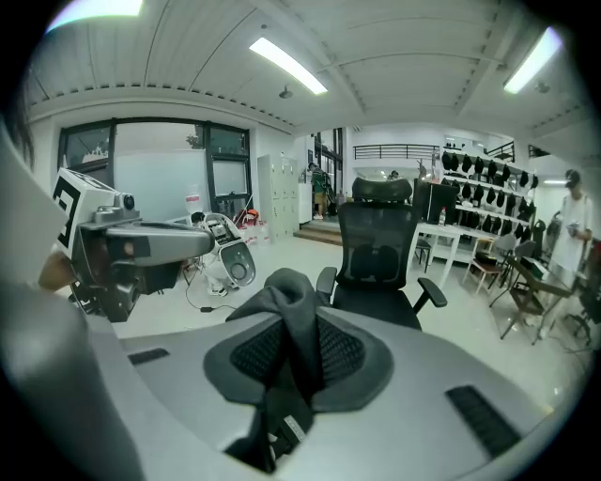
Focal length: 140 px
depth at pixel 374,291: 0.8 m
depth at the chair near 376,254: 0.9 m
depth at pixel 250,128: 2.5 m
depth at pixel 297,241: 3.1 m
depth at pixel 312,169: 3.6 m
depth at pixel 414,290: 1.4 m
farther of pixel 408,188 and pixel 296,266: pixel 296,266
